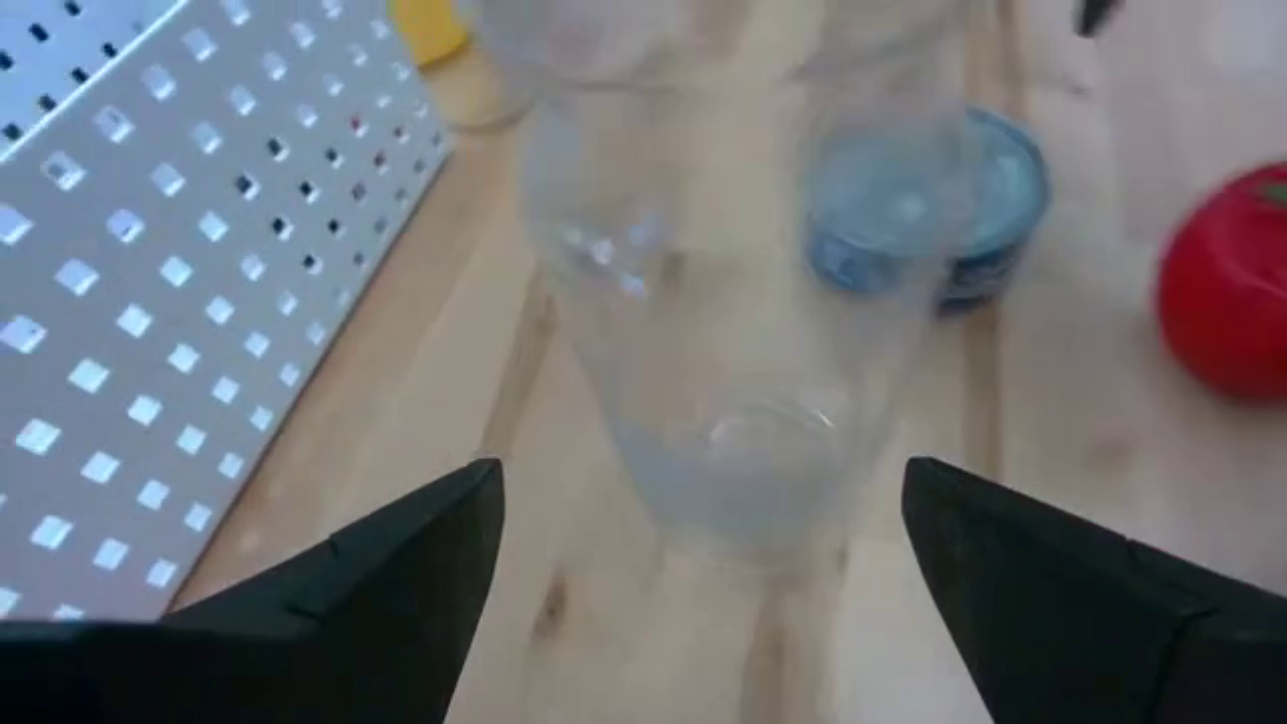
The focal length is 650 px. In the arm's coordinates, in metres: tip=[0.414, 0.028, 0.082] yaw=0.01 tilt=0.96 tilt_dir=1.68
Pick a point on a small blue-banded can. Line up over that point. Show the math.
Small blue-banded can: at (869, 240)
Spot straight below the gripper: (734, 624)
Error right in the image ≈ 0.057 m
Error up in the image ≈ 0.120 m
Image right, in the arm's axes = (cos(yaw), sin(yaw)) = (cos(0.01), sin(0.01)) = (1.000, 0.010)
Image up, in the arm's axes = (-sin(yaw), cos(yaw)) = (-0.010, 1.000)
Move = error right * image right + error up * image up = 0.057 * (1.000, 0.010) + 0.120 * (-0.010, 1.000) = (0.056, 0.121) m
Target = tip + move = (0.414, 0.028) + (0.056, 0.121) = (0.470, 0.149) m
Distance to move = sqrt(0.056^2 + 0.121^2) = 0.133 m
Lined up before moving (within 0.02 m)? 0.133 >= 0.02, so no
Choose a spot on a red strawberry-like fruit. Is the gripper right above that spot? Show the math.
Red strawberry-like fruit: at (1221, 288)
Spot straight below the gripper: (734, 624)
Error right in the image ≈ 0.144 m
Error up in the image ≈ 0.076 m
Image right, in the arm's axes = (cos(yaw), sin(yaw)) = (cos(0.01), sin(0.01)) = (1.000, 0.010)
Image up, in the arm's axes = (-sin(yaw), cos(yaw)) = (-0.010, 1.000)
Move = error right * image right + error up * image up = 0.144 * (1.000, 0.010) + 0.076 * (-0.010, 1.000) = (0.143, 0.077) m
Target = tip + move = (0.414, 0.028) + (0.143, 0.077) = (0.557, 0.105) m
Distance to move = sqrt(0.143^2 + 0.077^2) = 0.162 m
Lined up (within 0.02 m)? 0.162 >= 0.02, so no
